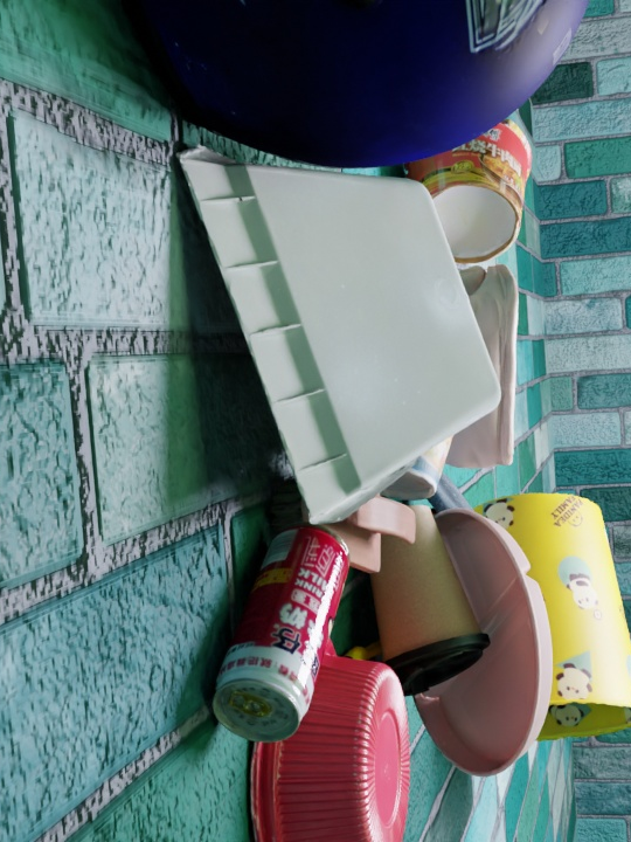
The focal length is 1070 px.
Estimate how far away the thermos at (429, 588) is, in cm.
88.7
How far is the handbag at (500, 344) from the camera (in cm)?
111.7
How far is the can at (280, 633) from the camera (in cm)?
63.2
